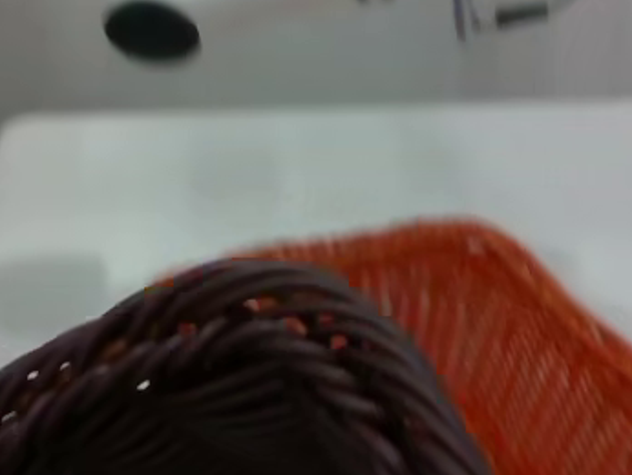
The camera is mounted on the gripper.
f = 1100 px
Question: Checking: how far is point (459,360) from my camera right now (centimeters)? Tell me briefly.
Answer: The depth is 63.8 cm.

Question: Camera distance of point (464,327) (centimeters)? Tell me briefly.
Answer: Around 64.1 cm.

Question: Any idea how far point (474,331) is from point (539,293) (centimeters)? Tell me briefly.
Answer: That's roughly 4.7 cm.

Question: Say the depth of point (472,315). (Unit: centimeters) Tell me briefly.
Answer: Depth: 64.1 cm.

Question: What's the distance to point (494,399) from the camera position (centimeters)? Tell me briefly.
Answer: 62.1 cm.

